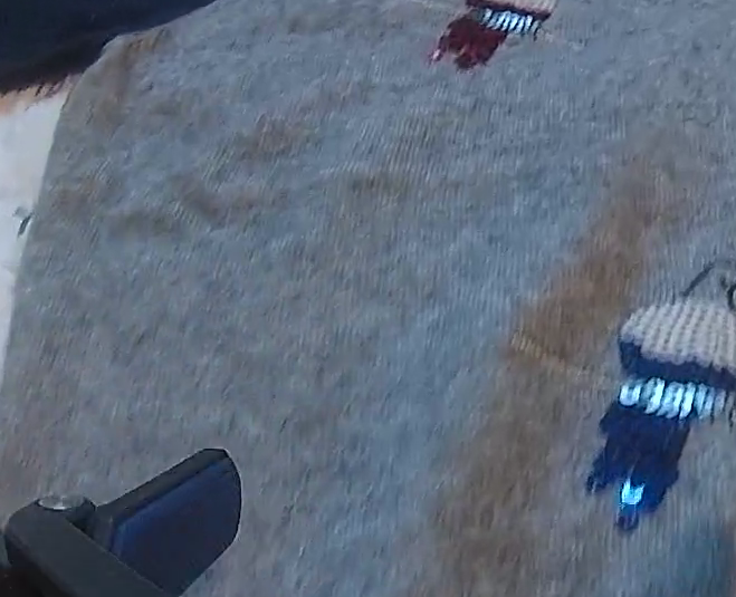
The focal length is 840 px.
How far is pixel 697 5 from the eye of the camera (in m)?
0.273

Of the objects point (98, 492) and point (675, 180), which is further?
point (675, 180)

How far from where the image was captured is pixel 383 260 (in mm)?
214

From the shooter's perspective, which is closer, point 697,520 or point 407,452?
point 697,520

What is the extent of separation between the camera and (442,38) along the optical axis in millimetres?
270

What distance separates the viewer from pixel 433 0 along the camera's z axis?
11.24 inches

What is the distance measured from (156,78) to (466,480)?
179mm

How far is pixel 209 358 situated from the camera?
0.669 ft

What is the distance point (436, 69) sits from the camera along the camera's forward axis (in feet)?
0.852

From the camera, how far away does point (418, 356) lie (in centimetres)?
19.4

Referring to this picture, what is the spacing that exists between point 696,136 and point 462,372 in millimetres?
106

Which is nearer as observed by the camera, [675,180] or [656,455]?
[656,455]

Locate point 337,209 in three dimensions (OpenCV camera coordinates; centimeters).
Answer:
(-0.8, -2.4, 22.7)

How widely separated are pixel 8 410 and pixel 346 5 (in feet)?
0.590

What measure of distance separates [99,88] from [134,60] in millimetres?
17

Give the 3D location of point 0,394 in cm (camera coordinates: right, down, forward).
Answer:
(-9.8, 2.5, 20.4)

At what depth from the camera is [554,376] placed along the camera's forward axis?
7.26 inches
